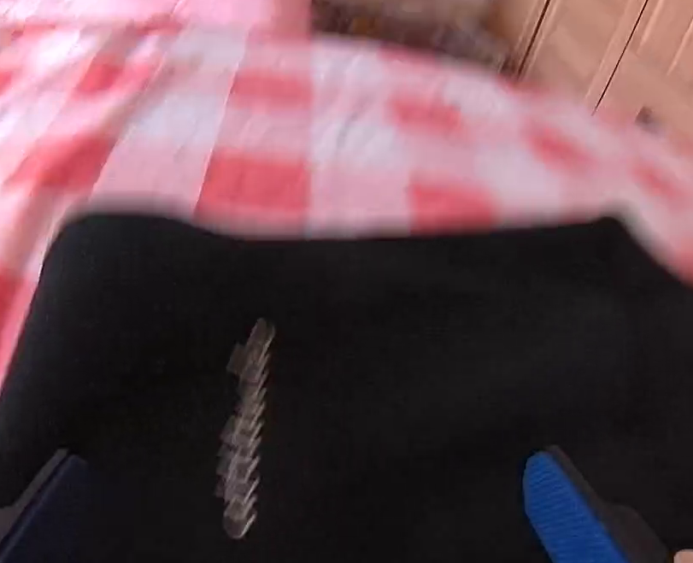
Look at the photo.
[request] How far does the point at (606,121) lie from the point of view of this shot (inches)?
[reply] 19.4
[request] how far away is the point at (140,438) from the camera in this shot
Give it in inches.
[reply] 6.5
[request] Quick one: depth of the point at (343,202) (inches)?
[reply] 11.5
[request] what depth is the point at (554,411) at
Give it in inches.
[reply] 8.2
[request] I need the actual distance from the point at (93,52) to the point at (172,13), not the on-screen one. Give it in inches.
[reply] 18.2
